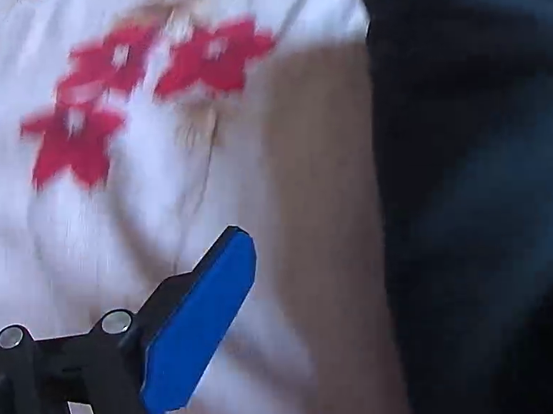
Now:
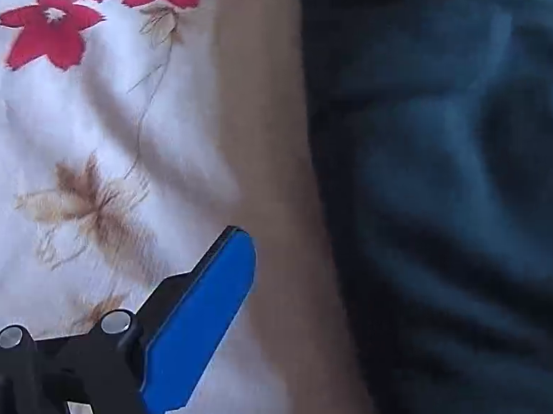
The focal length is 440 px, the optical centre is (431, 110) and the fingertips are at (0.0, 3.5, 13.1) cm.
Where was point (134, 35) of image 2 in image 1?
[167, 141]
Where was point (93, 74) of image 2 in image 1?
[120, 199]
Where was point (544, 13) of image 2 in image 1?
out of view
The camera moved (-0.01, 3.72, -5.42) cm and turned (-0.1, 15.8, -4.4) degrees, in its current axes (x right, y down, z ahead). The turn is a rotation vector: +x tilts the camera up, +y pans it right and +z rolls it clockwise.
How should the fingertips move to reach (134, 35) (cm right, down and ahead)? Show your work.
In image 1: (167, 141)
Lens distortion: too large to triangulate
Depth ≈ 16.5 cm
Right of the camera ≈ -13.5 cm
Down from the camera ≈ -3.4 cm
Offset = (right, down, depth) − fingertips = (-13.5, -3.4, 16.5) − (0.0, 3.5, 13.1) = (-13.5, -6.9, 3.4) cm
Is that point where the fingertips would close? no
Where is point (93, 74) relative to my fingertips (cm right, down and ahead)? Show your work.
In image 1: (120, 199)
Lens distortion: large, but it has little effect on this depth
Without the rotation = (120, 199) rotated by (0.1, -15.8, 4.4) degrees = (-122, 188)
Shift in x = -122 − 93 = -215 px
Pixels from centre = -122 − 431 = -553 px
Depth = (focal length × move right − pixels from centre × move ahead) ÷ shift = (440 × (-0.01) − (-553) × (-5.42)) ÷ (-215) = (-4.4 − 2997.26) ÷ (-215) = -3001.66 ÷ (-215) = 14.0 cm
Right of the camera ≈ -13.8 cm
Down from the camera ≈ -1.5 cm
Offset = (right, down, depth) − fingertips = (-13.8, -1.5, 14.0) − (0.0, 3.5, 13.1) = (-13.8, -5.0, 0.9) cm
Is that point where the fingertips would close? no
